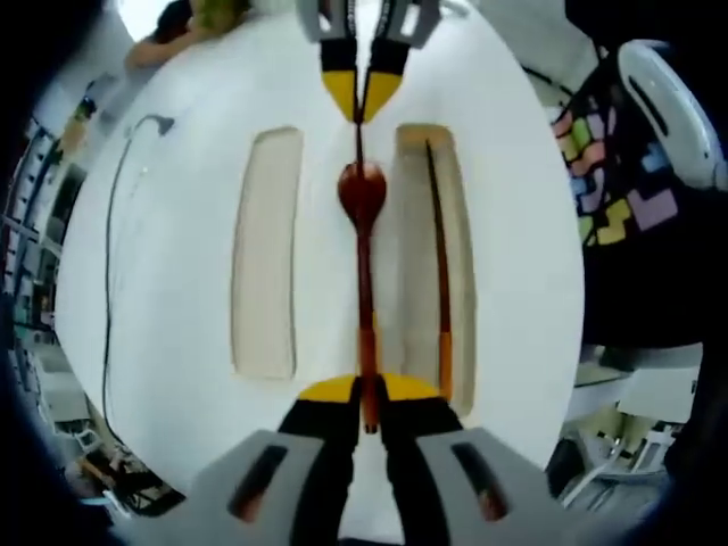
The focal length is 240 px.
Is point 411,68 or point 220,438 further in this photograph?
point 411,68

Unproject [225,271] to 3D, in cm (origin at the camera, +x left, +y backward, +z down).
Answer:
(12.5, -17.9, 0.1)

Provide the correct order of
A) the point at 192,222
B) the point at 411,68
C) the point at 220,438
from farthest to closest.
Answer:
the point at 411,68 → the point at 192,222 → the point at 220,438

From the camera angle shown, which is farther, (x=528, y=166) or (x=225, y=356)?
(x=528, y=166)

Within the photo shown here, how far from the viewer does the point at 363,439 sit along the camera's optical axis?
14.7cm

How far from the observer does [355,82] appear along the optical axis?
0.11 m

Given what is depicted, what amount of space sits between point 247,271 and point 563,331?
282 mm

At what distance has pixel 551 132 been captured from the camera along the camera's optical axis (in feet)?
0.68

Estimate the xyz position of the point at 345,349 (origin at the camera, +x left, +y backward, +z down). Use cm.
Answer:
(1.8, -16.3, 5.7)

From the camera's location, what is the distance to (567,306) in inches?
6.36

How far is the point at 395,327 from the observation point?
0.17m

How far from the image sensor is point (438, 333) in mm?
162

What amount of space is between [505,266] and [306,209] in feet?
0.56

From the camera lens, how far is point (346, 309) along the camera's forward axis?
0.17 meters

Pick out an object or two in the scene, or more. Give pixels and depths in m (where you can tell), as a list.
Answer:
- dark red wooden spoon (362, 193)
- black cable (109, 262)
- round white table (171, 341): 0.166 m
- colourful block-patterned cloth (609, 171)

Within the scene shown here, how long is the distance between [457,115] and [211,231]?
11.07 inches

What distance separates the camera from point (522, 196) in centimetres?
18.5

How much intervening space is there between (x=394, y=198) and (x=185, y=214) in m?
0.22
